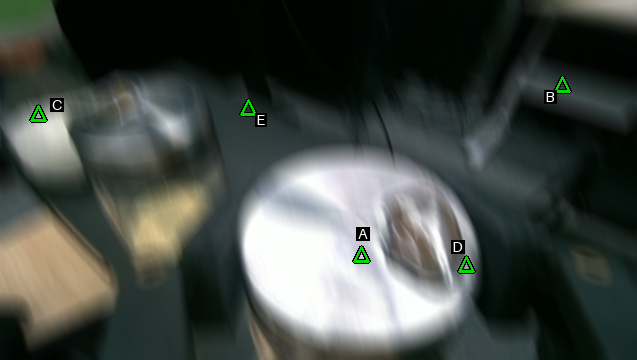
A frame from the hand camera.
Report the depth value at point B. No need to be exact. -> 58 inches
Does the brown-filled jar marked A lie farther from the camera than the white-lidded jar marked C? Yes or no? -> No
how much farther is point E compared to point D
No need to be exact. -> 10 inches
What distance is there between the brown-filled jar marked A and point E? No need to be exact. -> 11 inches
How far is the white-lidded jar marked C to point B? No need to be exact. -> 73 inches
